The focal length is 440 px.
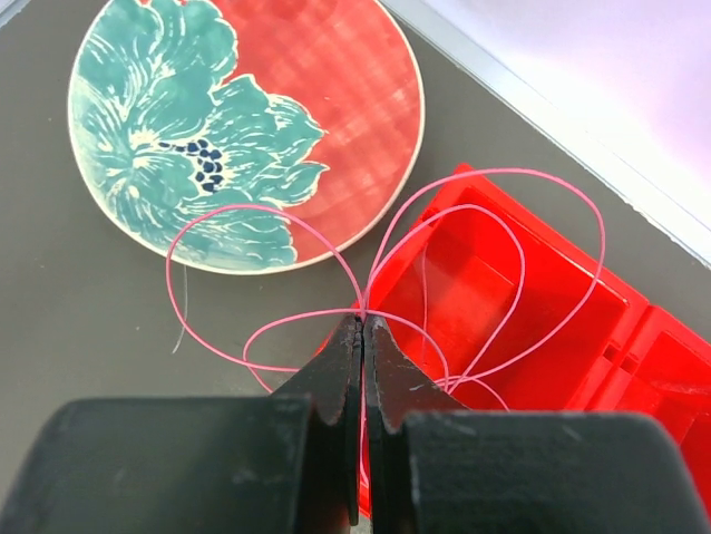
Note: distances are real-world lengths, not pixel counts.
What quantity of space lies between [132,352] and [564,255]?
0.26m

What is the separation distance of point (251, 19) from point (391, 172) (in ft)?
0.47

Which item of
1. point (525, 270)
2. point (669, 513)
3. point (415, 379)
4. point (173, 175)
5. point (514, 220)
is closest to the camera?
point (669, 513)

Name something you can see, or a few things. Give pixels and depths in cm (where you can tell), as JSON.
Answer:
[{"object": "thin pink-red cable", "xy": [492, 172]}, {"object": "red bin", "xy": [523, 301], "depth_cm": 28.2}]

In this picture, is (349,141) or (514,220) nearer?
(514,220)

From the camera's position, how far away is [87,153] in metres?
0.26

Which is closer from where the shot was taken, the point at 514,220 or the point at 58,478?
the point at 58,478

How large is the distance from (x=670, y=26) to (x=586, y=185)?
0.341 feet

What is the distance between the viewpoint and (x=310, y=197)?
27.9 centimetres

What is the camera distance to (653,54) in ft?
0.81

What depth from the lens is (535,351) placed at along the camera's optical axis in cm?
27.2

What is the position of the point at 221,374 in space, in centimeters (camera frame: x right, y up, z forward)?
(-8.4, -6.7, 27.4)

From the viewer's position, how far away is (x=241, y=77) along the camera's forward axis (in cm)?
29.0

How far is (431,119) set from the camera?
1.002ft

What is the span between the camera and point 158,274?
0.28 metres

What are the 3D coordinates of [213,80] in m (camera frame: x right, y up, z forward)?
(-0.094, 0.123, 0.288)

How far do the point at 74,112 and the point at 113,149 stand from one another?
30 mm

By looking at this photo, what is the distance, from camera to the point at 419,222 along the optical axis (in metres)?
0.22
